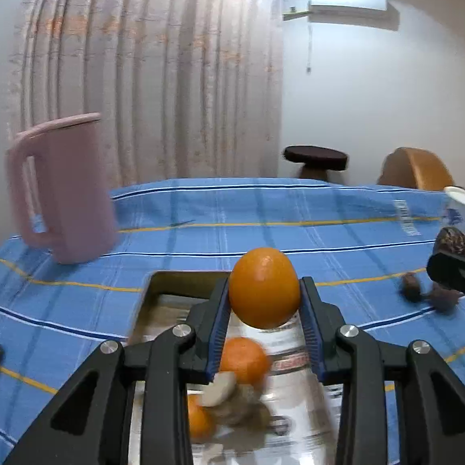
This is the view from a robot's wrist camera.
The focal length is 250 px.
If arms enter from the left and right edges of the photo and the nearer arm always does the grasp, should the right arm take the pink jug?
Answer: no
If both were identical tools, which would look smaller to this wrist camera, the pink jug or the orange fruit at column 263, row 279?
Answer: the pink jug
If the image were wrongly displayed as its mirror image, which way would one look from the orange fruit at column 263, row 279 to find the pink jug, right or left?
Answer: right
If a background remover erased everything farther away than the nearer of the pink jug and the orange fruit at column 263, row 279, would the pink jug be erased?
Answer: yes
